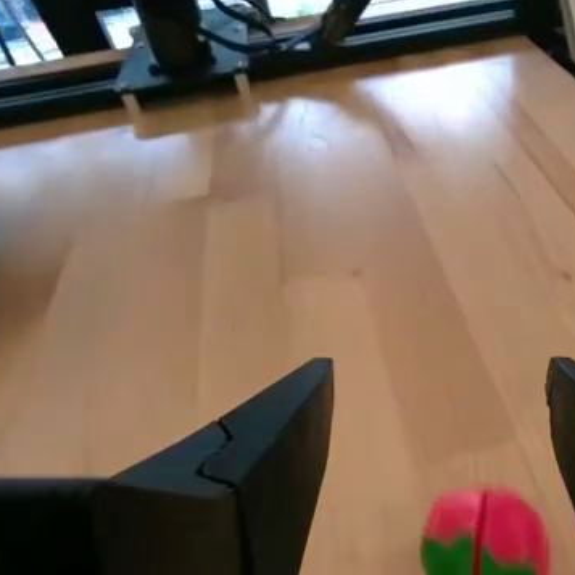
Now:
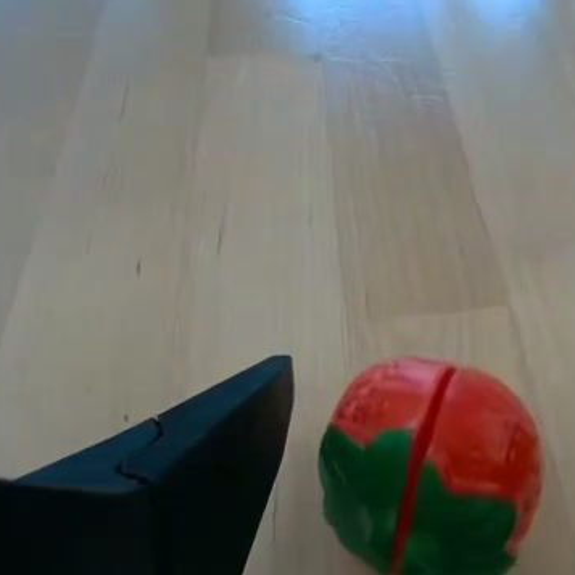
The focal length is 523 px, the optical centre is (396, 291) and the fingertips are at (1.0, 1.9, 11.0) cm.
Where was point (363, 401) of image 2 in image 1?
[439, 520]
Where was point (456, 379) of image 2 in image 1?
[492, 496]
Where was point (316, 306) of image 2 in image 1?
[391, 458]
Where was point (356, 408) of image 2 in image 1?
[436, 525]
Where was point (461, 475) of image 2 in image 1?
[502, 556]
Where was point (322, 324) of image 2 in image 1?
[398, 470]
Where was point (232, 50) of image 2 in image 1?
[297, 276]
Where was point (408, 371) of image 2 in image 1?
[461, 496]
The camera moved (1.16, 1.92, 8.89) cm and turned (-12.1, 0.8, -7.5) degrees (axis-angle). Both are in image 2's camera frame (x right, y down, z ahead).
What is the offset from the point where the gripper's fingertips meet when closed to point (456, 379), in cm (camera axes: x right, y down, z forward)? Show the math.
Same point in image 1: (492, 496)
Lens distortion: small
Without the rotation = (492, 496) rotated by (12.1, -0.8, 7.5) degrees = (460, 386)
Parallax in y = 386 − 379 = 7 px, too small to triangulate
Depth by eye ≈ 10.2 cm
Right of the camera = (x − centre x) × depth / focal length = (456 − 396) × 10.2 / 523 = 1.2 cm
Down from the camera = (y − centre y) × depth / focal length = (379 − 291) × 10.2 / 523 = 1.7 cm
From the fingertips = (right, down, depth) − fingertips = (1.2, 1.7, 10.2) − (1.0, 1.9, 11.0) = (0.2, -0.2, -0.8) cm
Would closing now pinch that exact spot? yes
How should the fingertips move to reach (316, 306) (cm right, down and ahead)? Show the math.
Same point in image 1: (391, 458)
Lens distortion: small
Without the rotation = (391, 458) rotated by (12.1, -0.8, 7.5) degrees = (370, 340)
Parallax in x = 370 − 316 = 54 px
Pixels from centre = 370 − 396 = -26 px
Depth = (focal length × move right − pixels from centre × move ahead) / parallax = (523 × 1.16 − (-26) × 8.89) / 54 = (606.68 − (-231.14)) / 54 = 837.82 / 54 = 15.5 cm
Right of the camera = (x − centre x) × depth / focal length = (316 − 396) × 15.5 / 523 = -2.4 cm
Down from the camera = (y − centre y) × depth / focal length = (306 − 291) × 15.5 / 523 = 0.4 cm
From the fingertips = (right, down, depth) − fingertips = (-2.4, 0.4, 15.5) − (1.0, 1.9, 11.0) = (-3.4, -1.5, 4.5) cm
Would closing now pinch that exact spot? no
